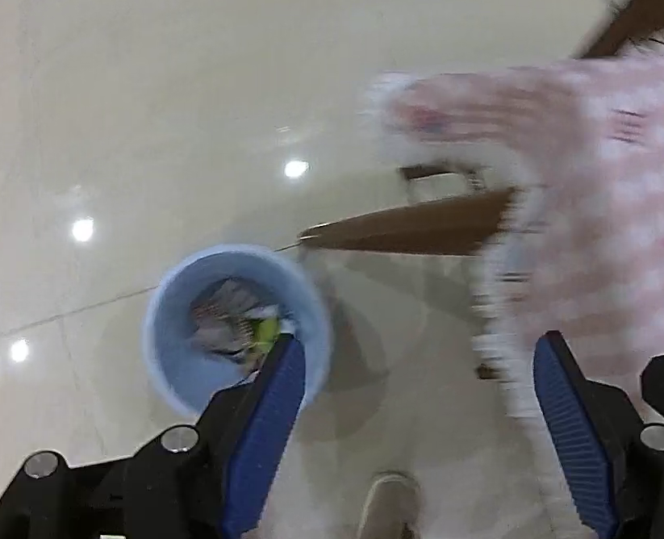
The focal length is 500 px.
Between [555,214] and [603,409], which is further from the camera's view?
[555,214]

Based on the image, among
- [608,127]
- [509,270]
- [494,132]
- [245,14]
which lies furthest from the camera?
[245,14]

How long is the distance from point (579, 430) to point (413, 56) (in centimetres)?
105.8

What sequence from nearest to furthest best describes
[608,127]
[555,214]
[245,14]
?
1. [608,127]
2. [555,214]
3. [245,14]

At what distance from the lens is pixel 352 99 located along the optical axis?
972 mm

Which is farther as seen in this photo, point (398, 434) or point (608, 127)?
point (398, 434)

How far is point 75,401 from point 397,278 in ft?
2.188

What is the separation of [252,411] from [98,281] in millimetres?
856

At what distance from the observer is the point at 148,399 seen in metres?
0.844

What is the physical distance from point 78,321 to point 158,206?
0.264 metres

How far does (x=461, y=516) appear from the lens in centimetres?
92.4

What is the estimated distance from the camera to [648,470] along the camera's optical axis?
0.067 metres

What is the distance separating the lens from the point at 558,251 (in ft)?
0.845

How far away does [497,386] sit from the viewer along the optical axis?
96.8 centimetres

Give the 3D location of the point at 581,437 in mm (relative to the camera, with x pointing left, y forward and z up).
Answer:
(-46, 84, -34)

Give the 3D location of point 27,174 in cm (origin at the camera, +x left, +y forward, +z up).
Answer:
(60.9, 83.6, 16.4)

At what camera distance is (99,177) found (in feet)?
2.836

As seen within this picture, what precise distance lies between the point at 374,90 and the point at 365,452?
0.725 m

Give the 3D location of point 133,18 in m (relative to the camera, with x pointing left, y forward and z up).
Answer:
(0.444, 0.900, 0.509)

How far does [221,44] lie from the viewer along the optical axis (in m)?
0.931

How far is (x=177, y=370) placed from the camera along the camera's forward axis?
727 mm

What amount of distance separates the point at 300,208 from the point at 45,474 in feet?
2.852

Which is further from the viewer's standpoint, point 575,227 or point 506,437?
point 506,437
